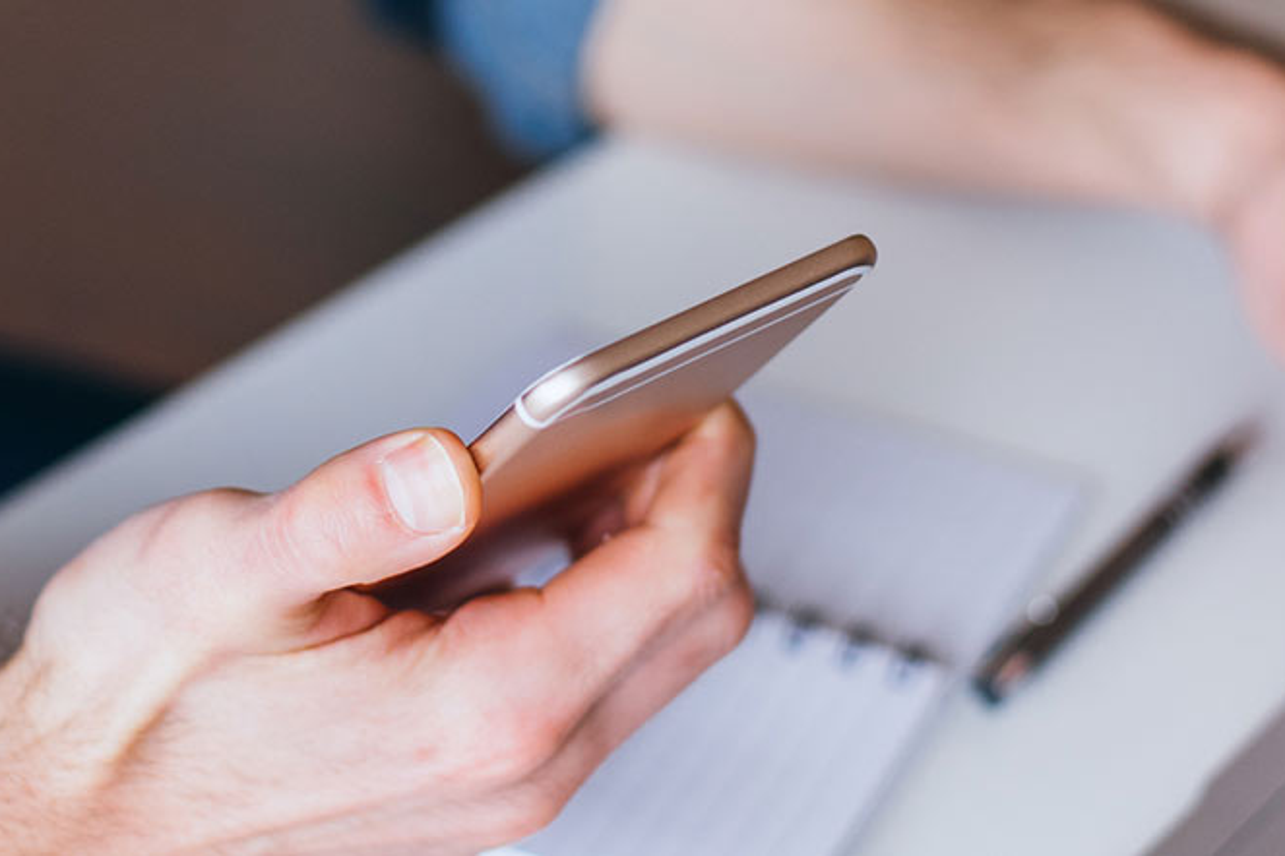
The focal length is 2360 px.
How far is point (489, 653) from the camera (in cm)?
42.7
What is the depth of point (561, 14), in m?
0.686
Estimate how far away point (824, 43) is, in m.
0.652
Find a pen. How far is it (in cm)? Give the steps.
Location: (1103, 578)
Opposite edges: (979, 692), (1254, 428)
Apparent span = √((1254 - 979)² + (692 - 428)²) = 381 px
Real span ≈ 8.7 cm
Depth = focal length × real span / apparent span = 2360 × 8.7 / 381 = 53.9 cm
